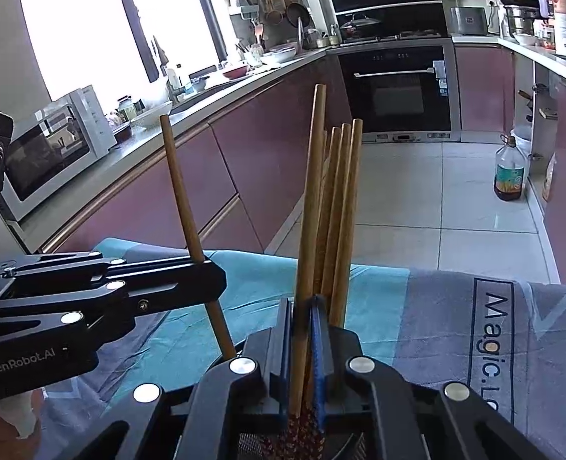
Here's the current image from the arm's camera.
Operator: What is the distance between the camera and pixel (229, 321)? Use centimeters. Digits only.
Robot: 29.9
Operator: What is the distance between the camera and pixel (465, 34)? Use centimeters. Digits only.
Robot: 146.8
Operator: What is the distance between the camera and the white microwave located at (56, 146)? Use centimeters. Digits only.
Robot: 70.2
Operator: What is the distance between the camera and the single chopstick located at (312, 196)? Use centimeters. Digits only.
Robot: 13.8
